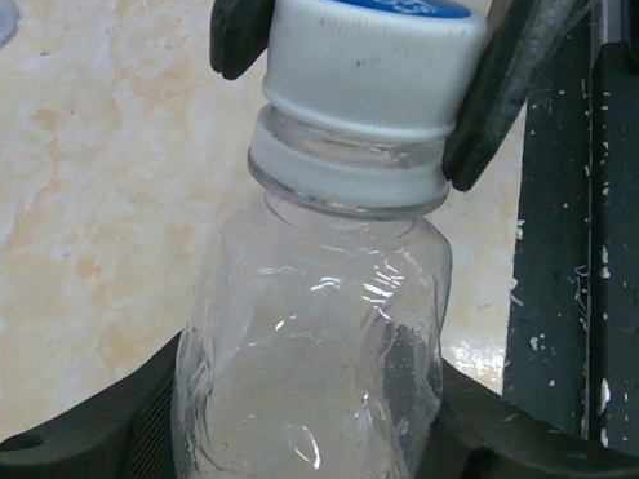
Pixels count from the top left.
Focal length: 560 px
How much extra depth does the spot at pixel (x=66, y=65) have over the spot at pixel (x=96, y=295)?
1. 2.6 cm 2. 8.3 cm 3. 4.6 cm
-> 2
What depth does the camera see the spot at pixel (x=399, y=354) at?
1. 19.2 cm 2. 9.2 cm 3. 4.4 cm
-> 2
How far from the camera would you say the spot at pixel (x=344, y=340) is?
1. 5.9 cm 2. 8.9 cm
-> 2
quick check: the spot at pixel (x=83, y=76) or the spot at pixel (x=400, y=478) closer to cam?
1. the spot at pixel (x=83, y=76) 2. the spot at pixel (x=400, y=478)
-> 2
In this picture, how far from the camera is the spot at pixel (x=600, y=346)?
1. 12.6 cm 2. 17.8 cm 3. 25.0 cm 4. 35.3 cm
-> 3
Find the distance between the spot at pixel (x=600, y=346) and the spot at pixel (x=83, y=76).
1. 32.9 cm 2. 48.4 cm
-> 1
